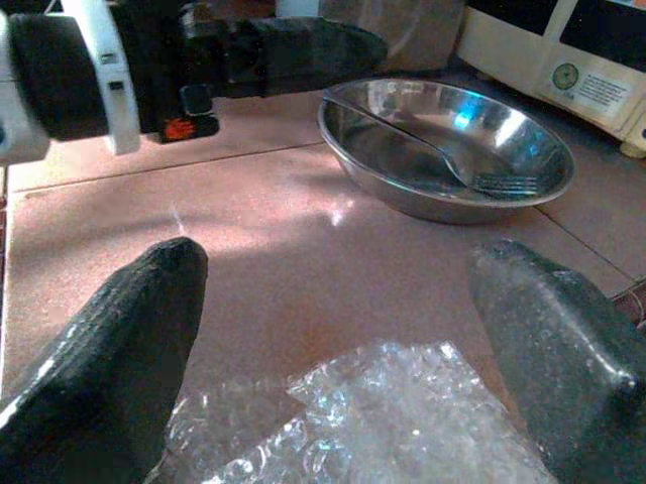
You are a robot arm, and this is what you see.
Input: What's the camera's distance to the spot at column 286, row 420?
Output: 12.3 centimeters.
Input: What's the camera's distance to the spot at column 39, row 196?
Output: 23.1 centimeters.
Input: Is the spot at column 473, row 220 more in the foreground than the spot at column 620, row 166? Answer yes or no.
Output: Yes.
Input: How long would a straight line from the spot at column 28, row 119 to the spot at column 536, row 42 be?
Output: 35.0 centimeters.
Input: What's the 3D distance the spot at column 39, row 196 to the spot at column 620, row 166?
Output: 39.5 centimeters.
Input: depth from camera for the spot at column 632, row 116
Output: 28.0 centimeters.
